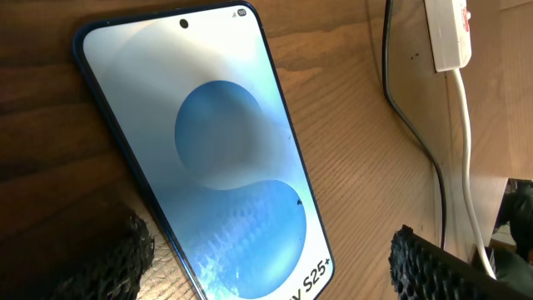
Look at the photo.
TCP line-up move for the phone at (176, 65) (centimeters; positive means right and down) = (-3.3, -5.6)
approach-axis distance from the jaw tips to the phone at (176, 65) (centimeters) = 3.4
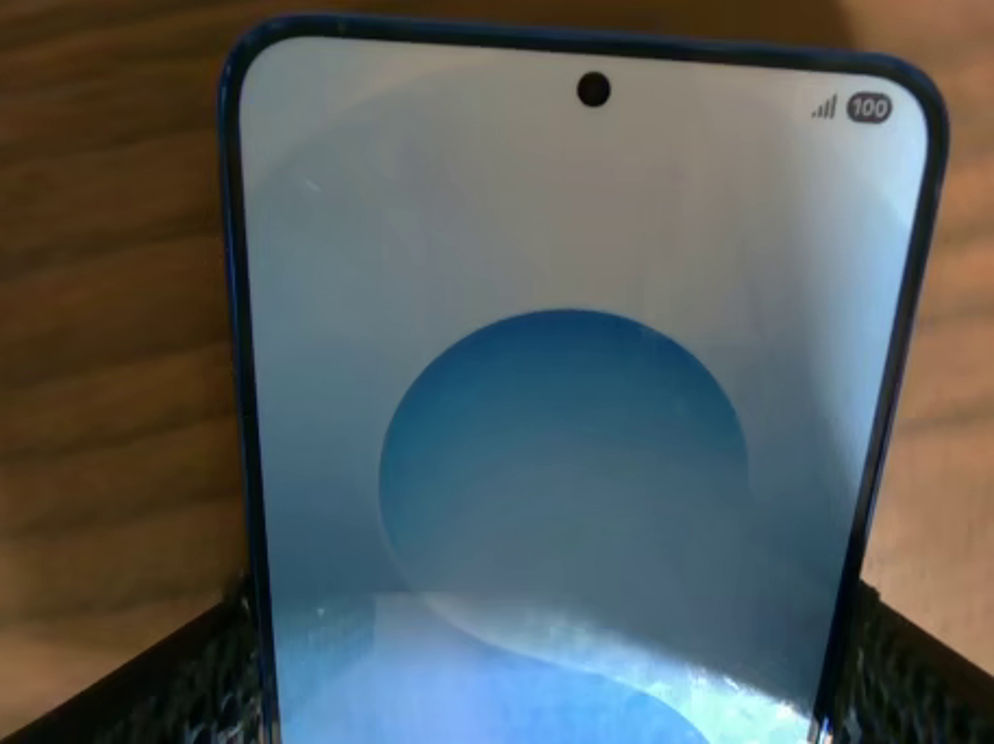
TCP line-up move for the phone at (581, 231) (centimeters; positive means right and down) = (+0.4, -5.3)
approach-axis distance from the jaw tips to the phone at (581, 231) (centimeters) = 0.8
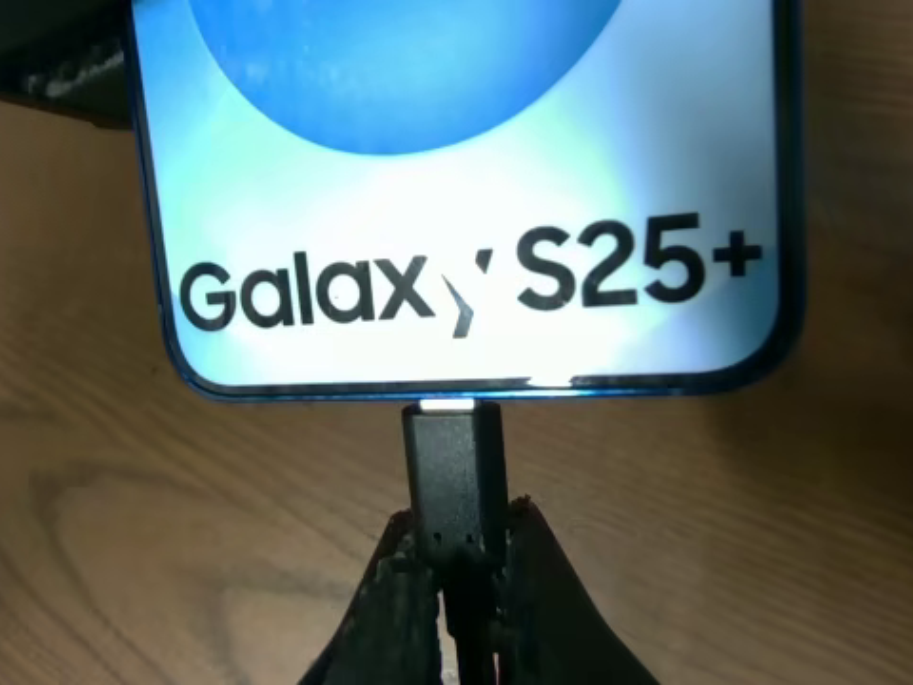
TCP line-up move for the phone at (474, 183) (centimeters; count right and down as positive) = (+0.3, -5.9)
